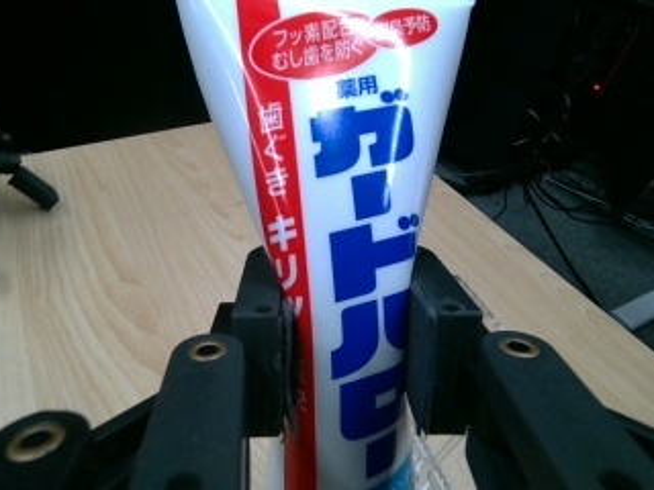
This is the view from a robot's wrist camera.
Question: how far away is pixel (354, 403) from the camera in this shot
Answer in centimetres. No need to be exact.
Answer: about 9 cm

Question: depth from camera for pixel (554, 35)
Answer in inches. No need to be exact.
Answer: about 49 in

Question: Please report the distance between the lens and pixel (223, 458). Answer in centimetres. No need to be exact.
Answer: about 5 cm

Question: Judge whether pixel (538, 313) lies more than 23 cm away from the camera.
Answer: yes

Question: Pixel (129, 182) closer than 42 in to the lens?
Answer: yes

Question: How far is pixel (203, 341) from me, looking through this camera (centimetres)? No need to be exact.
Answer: about 7 cm

